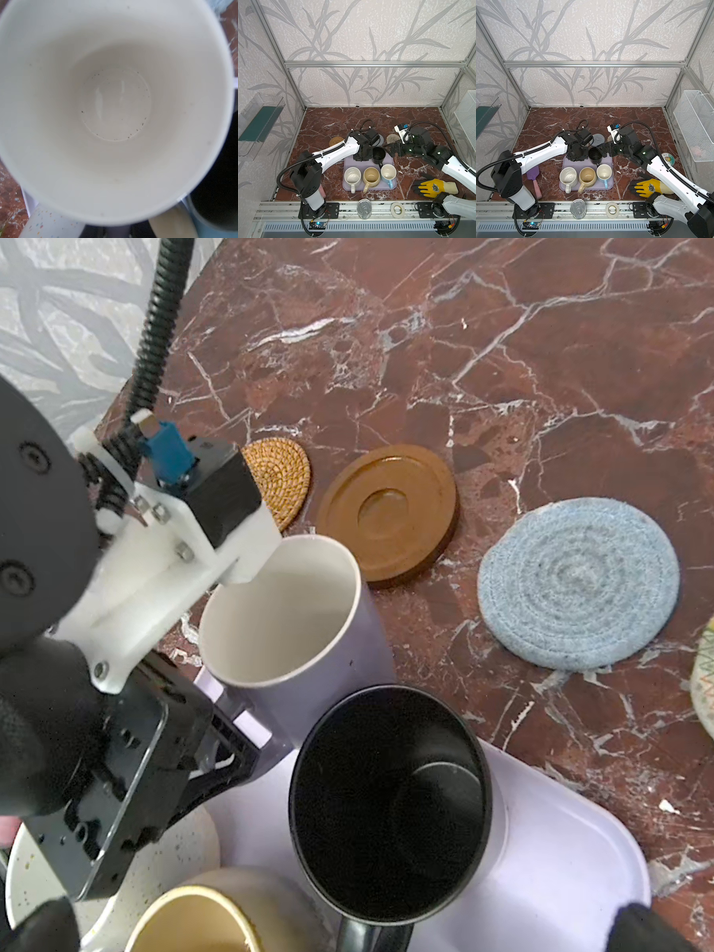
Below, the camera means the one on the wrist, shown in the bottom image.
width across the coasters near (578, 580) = 109 mm.
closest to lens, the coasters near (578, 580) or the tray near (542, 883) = The tray.
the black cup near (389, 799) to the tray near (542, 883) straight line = 87 mm.
